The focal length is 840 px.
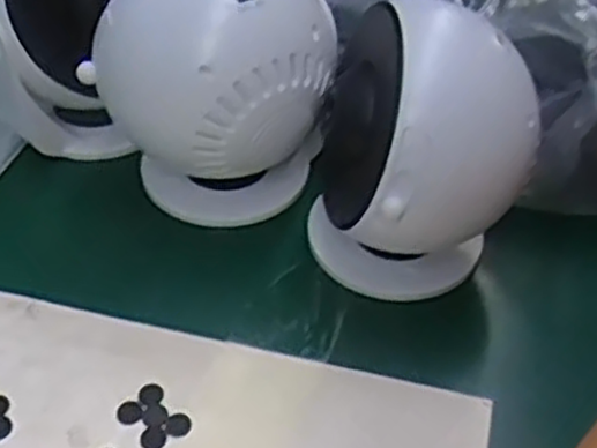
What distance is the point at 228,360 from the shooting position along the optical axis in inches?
14.36

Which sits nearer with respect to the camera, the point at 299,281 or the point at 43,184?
the point at 299,281

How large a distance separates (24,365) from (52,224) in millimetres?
120

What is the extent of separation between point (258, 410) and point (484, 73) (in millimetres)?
166

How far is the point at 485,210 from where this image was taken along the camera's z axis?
0.36 m

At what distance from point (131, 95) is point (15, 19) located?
0.07 meters

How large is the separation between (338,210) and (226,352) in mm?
78

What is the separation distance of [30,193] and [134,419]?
0.554 ft

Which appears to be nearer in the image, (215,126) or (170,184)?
(215,126)

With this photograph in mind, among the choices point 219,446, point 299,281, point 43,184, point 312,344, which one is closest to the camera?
point 219,446

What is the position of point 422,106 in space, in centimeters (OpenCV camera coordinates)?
(4.8, -4.5, 32.3)

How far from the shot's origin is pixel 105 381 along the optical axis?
357 mm

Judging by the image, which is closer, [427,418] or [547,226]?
[427,418]

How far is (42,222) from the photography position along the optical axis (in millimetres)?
467

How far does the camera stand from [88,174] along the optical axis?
45.0cm

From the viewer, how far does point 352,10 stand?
17.29 inches

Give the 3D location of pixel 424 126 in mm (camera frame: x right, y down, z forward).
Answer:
(48, -37, 322)

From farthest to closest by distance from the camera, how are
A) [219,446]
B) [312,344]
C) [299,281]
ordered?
[299,281], [312,344], [219,446]

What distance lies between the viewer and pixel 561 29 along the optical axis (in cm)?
39.8

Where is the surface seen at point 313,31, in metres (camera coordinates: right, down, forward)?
(0.007, -0.084, 0.374)

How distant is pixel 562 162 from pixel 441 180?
4.02 inches

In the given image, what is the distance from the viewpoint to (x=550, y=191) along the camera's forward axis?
1.360ft

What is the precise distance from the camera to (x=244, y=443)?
33.7 cm
